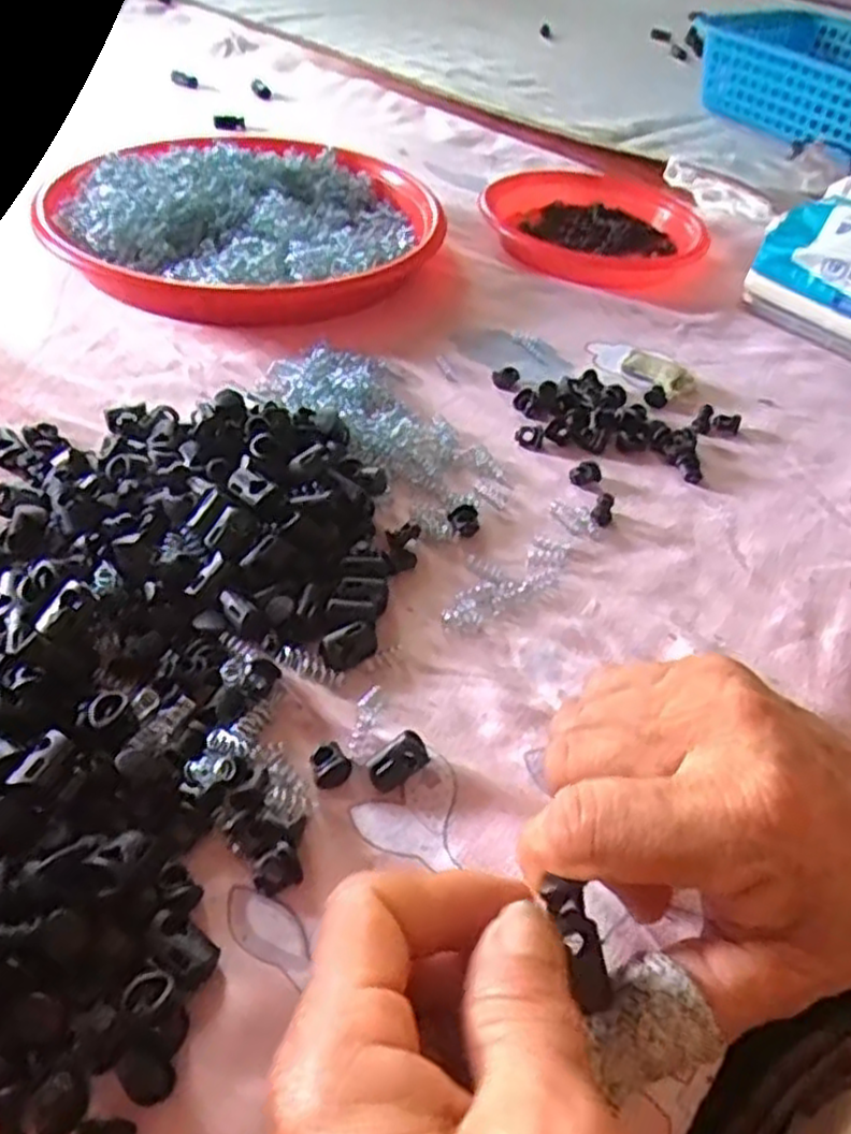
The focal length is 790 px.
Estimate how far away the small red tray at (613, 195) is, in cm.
61.6
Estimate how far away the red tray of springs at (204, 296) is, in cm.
53.2
